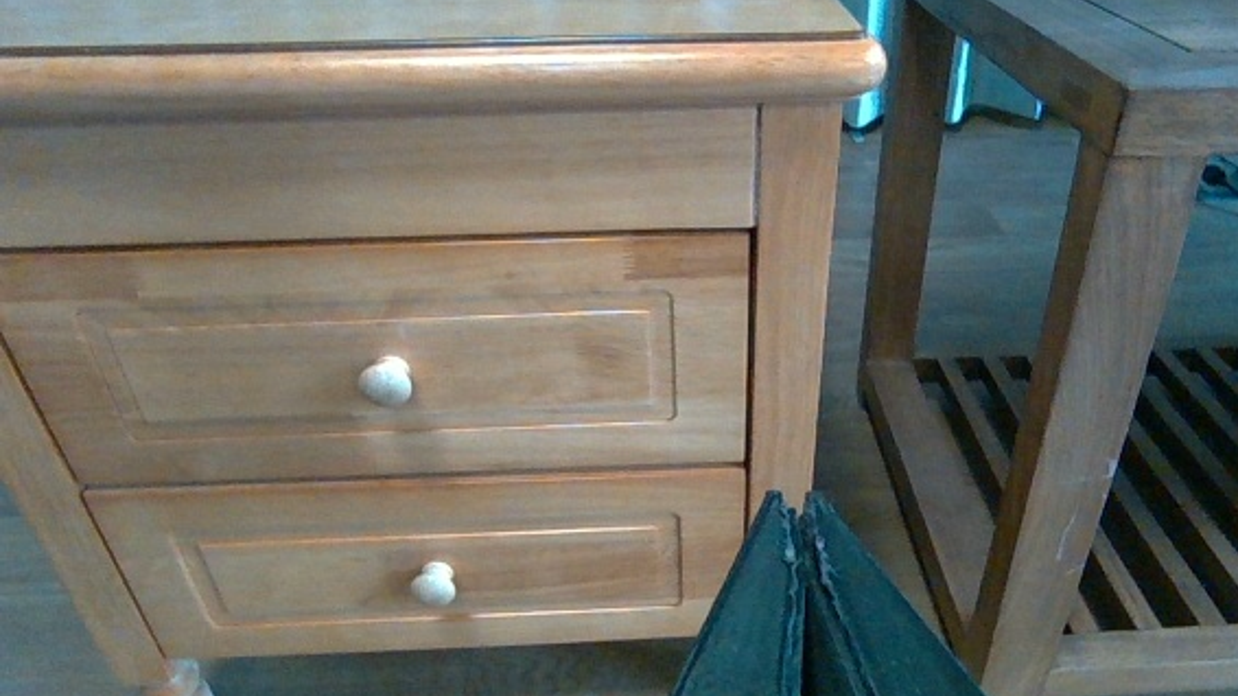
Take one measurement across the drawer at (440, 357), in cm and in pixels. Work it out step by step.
Real size ≈ 36.9 cm
Edge pixels: (22, 371), (747, 348)
Size in the image = √((747 − 22)² + (371 − 348)²) = 725 px
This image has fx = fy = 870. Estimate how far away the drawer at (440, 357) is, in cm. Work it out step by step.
Distance from the camera = focal length × real size ÷ size in the image = 870 × 36.9 ÷ 725 = 44.3 cm
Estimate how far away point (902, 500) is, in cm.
79.2
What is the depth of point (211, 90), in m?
0.353
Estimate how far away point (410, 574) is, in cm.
52.7
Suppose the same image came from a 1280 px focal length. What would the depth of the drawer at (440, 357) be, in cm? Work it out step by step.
Distance from the camera = focal length × real size ÷ size in the image = 1280 × 36.9 ÷ 725 = 65.1 cm
